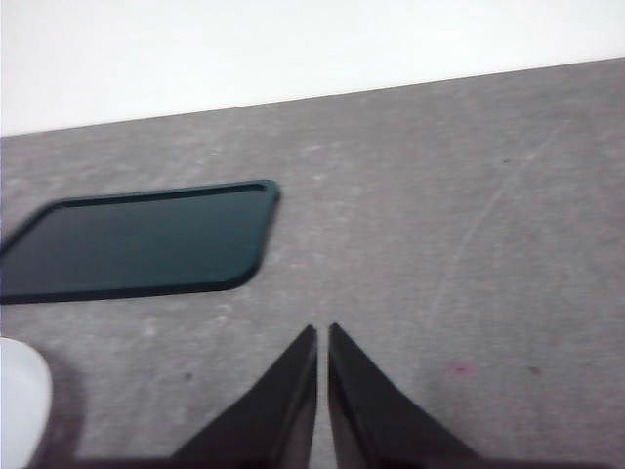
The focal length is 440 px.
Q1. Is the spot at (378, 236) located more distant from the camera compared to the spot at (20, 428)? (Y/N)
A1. Y

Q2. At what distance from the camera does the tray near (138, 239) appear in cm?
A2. 40.4

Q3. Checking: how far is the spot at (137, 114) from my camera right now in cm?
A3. 73.4

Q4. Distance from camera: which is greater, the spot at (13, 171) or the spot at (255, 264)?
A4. spot at (13, 171)

